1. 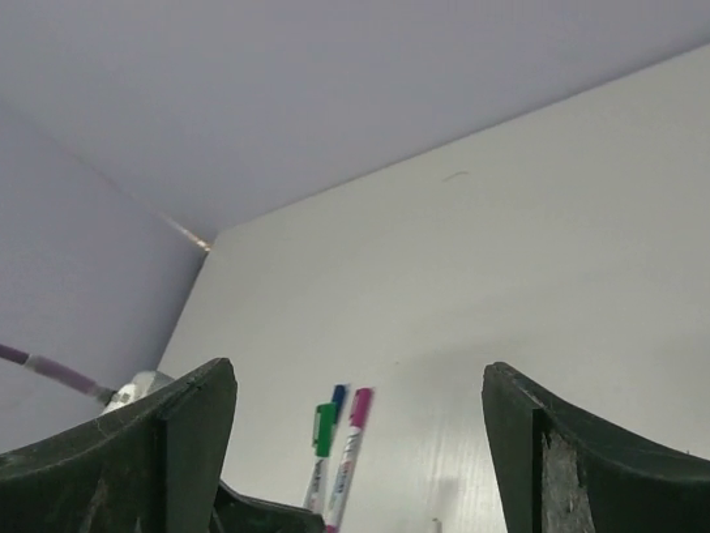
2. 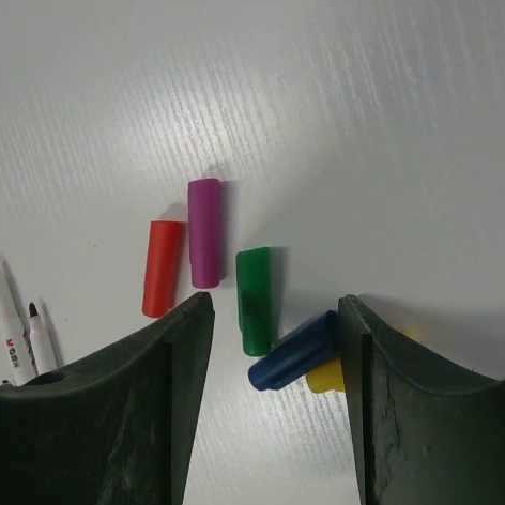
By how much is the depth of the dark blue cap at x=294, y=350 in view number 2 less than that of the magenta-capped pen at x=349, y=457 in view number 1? 33.3 cm.
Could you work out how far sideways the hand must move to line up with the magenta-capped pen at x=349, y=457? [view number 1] 2.6 cm to the left.
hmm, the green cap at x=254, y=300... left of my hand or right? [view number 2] Left.
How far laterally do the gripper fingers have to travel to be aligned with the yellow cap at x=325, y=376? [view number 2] 1.5 cm to the right.
